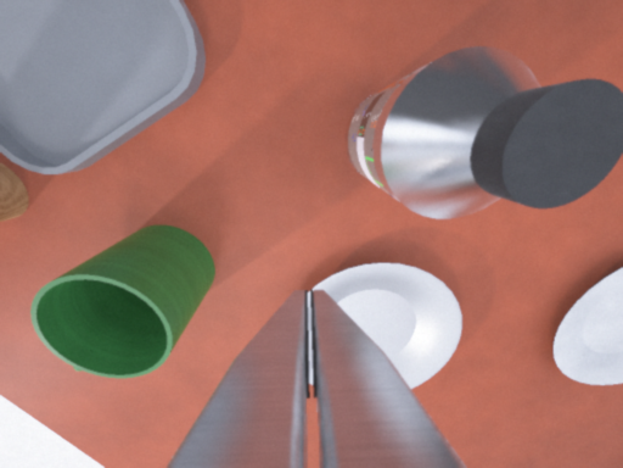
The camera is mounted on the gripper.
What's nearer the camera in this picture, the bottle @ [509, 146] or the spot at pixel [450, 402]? bottle @ [509, 146]
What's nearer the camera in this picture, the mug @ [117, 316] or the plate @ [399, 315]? mug
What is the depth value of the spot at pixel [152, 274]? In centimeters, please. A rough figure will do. 16
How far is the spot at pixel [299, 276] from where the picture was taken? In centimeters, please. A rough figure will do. 24
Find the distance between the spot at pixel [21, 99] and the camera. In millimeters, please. 173
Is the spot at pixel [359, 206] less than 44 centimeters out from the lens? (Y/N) Y
